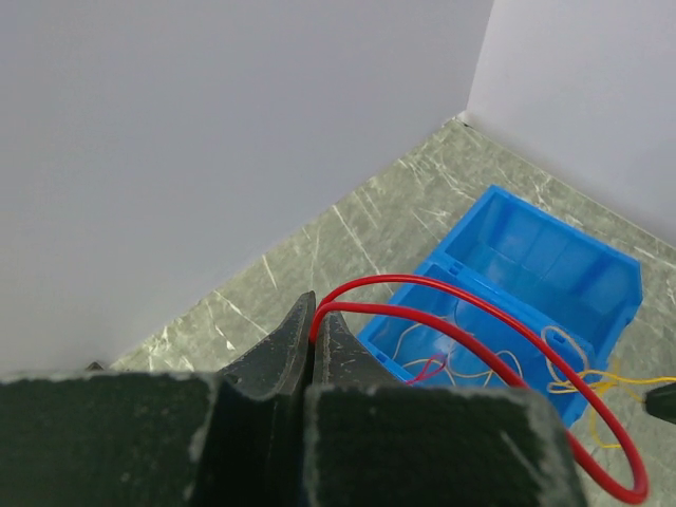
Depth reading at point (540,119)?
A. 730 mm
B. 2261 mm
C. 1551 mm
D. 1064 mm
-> A
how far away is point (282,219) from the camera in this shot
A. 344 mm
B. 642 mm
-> B
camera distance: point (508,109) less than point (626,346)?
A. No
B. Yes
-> A
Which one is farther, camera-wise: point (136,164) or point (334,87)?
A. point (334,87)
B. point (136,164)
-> A
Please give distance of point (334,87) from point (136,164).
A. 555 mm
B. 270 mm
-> B
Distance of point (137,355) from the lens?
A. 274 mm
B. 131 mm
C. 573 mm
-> C
